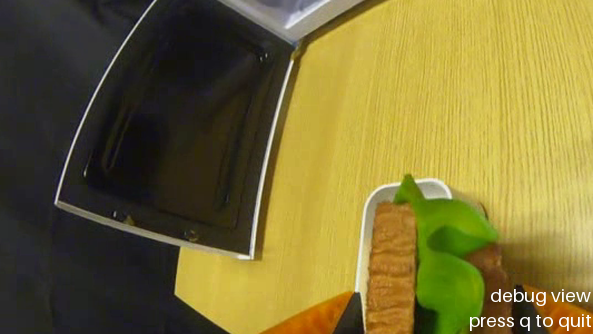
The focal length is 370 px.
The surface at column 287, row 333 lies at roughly 4.5 inches from the camera.
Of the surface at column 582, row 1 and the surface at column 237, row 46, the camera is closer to the surface at column 582, row 1.
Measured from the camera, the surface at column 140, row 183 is 14.1 inches away.
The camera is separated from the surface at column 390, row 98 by 12.8 inches.
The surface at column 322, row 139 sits 15.5 inches from the camera.
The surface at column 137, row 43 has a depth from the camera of 14.9 inches.
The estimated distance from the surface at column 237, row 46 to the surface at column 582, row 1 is 16.5 inches.
